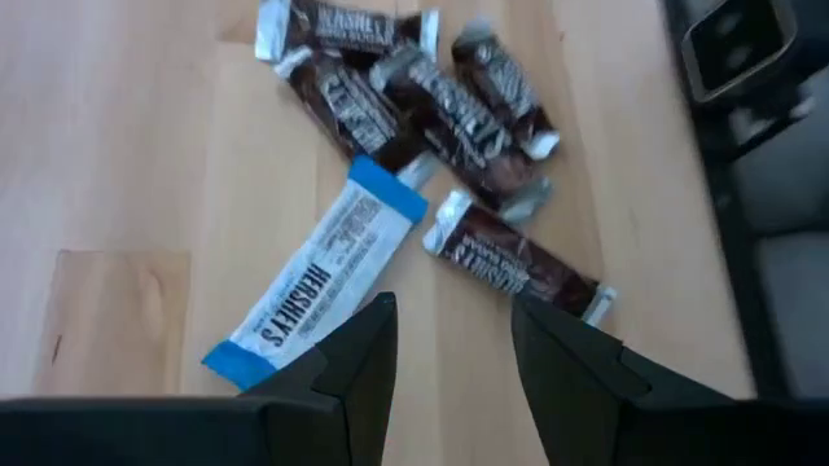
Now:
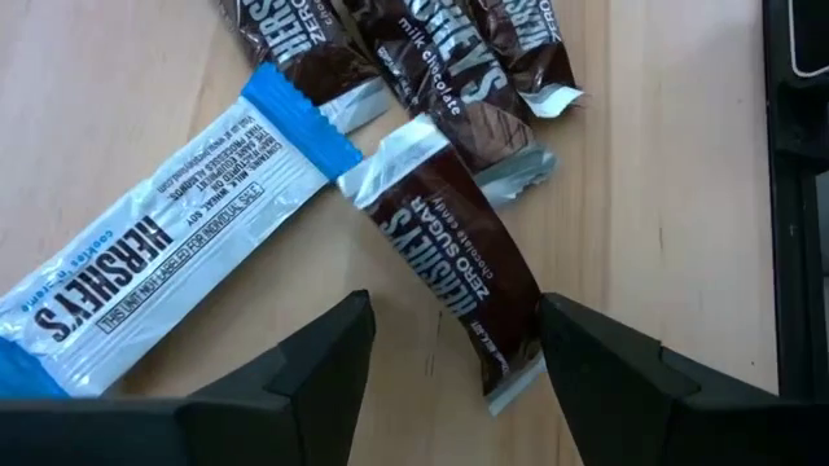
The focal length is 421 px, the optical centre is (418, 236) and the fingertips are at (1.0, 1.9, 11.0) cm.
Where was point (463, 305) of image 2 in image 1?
[513, 283]
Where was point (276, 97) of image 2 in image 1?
[371, 176]
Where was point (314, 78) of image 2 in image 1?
[391, 159]
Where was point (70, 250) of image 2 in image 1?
[273, 290]
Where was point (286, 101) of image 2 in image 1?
[378, 177]
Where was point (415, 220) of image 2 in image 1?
[468, 250]
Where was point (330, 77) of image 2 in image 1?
[399, 155]
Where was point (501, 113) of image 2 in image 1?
[512, 161]
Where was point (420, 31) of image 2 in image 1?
[451, 119]
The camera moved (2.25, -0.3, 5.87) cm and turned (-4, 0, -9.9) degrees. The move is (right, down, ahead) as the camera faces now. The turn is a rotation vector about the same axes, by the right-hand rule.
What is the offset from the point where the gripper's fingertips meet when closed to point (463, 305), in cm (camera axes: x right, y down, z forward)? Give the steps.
Same point in image 1: (513, 283)
Lens distortion: small
With the camera's turn undone = (513, 283) rotated by (4, 0, 9.9) degrees = (505, 269)
Parallax in x = 505 - 463 = 42 px
Pixels from centre = 505 - 418 = 87 px
Depth = (focal length · move right - pixels from centre · move ahead) / parallax = (421 · 2.25 - 87 · 5.87) / 42 = (947.25 - 510.69) / 42 = 436.56 / 42 = 10.4 cm
Right of the camera = (x - centre x) · depth / focal length = (463 - 418) · 10.4 / 421 = 1.1 cm
Down from the camera = (y - centre y) · depth / focal length = (305 - 236) · 10.4 / 421 = 1.7 cm
From the fingertips = (right, down, depth) - fingertips = (1.1, 1.7, 10.4) - (1.0, 1.9, 11.0) = (0.1, -0.2, -0.6) cm
Would closing now pinch that exact spot? yes
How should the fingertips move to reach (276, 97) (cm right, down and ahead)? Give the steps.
Same point in image 1: (371, 176)
Lens distortion: small
With the camera's turn undone = (371, 176) rotated by (4, 0, 9.9) degrees = (384, 138)
Parallax in x = 384 - 276 = 108 px
Pixels from centre = 384 - 418 = -34 px
Depth = (focal length · move right - pixels from centre · move ahead) / parallax = (421 · 2.25 - (-34) · 5.87) / 108 = (947.25 - (-199.58)) / 108 = 1146.83 / 108 = 10.6 cm
Right of the camera = (x - centre x) · depth / focal length = (276 - 418) · 10.6 / 421 = -3.6 cm
Down from the camera = (y - centre y) · depth / focal length = (97 - 236) · 10.6 / 421 = -3.5 cm
From the fingertips = (right, down, depth) - fingertips = (-3.6, -3.5, 10.6) - (1.0, 1.9, 11.0) = (-4.6, -5.4, -0.4) cm
Would closing now pinch that exact spot? no
